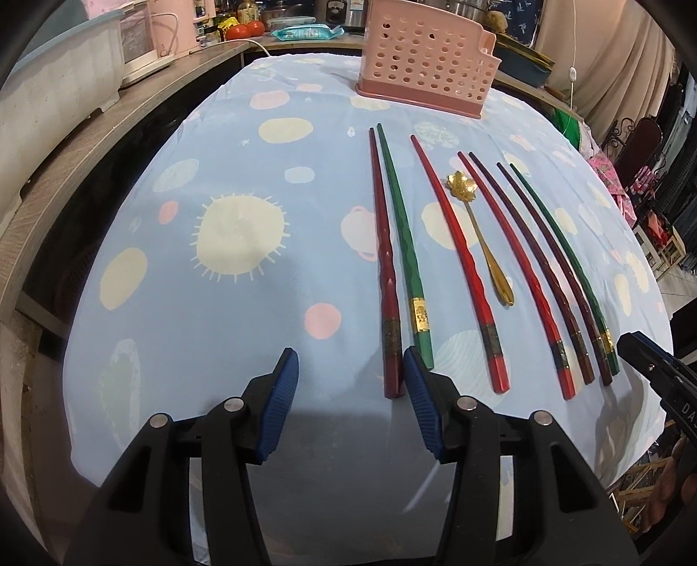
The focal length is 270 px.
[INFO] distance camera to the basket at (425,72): 0.25 m
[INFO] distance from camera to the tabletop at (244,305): 0.14 m
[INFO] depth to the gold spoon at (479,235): 0.18 m
